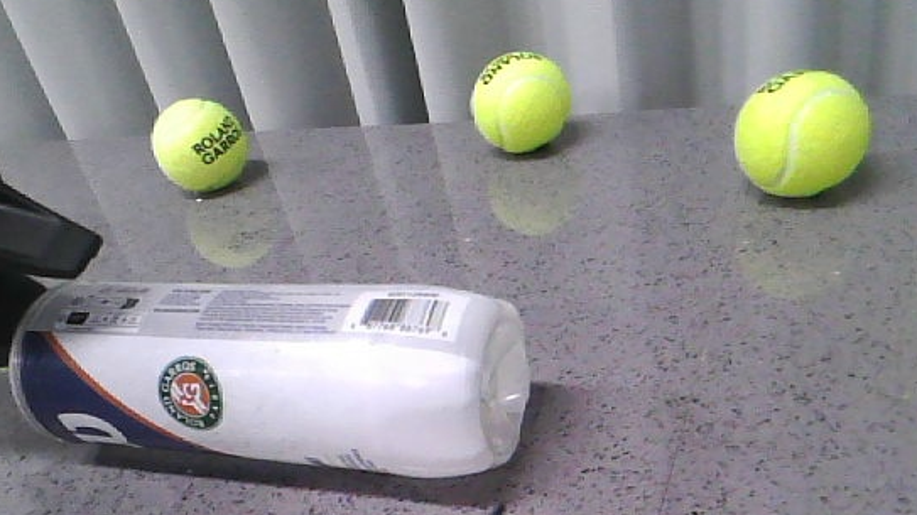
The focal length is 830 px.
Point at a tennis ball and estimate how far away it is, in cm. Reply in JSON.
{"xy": [804, 125], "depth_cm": 42.3}
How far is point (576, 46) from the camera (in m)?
0.625
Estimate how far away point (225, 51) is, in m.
0.755
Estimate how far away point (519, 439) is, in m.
0.340
